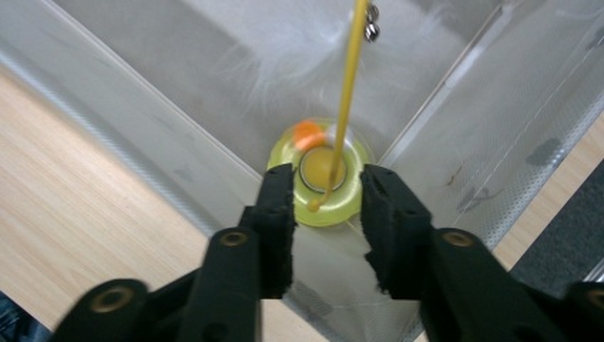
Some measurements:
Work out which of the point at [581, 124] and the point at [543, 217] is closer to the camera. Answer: The point at [581, 124].
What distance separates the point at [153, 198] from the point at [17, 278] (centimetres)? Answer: 17.0 centimetres.
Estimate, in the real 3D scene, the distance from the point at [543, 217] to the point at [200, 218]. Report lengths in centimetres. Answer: 31.9 centimetres.
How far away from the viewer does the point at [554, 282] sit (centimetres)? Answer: 91.1 centimetres.
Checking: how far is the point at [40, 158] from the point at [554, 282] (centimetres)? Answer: 123.0 centimetres.
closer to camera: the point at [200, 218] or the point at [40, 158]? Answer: The point at [200, 218].
